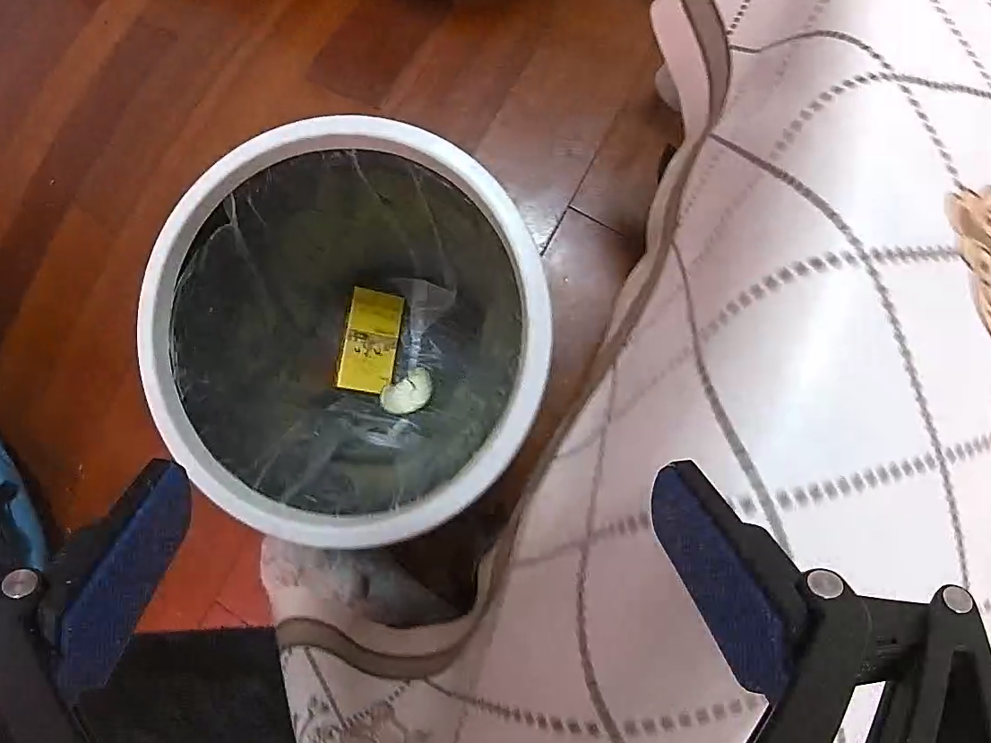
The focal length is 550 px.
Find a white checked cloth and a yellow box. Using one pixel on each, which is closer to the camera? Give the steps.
White checked cloth: at (828, 253), depth: about 11.2 cm
Yellow box: at (371, 341), depth: about 53.6 cm
Comparison: 11.2 < 53.6
Answer: white checked cloth
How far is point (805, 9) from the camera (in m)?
0.160
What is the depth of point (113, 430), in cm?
61.1
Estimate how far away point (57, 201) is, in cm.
68.0
